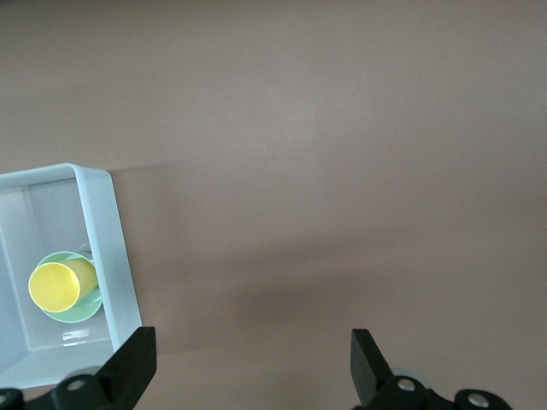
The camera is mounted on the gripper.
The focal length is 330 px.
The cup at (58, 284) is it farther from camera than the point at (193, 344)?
nope
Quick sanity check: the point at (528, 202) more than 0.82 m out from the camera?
nope
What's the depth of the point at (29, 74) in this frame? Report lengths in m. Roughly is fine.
0.55 m
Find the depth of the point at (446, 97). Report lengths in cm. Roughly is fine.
52 cm
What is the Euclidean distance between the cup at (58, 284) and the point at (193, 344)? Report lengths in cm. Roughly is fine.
25 cm
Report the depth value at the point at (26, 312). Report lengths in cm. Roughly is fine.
61 cm
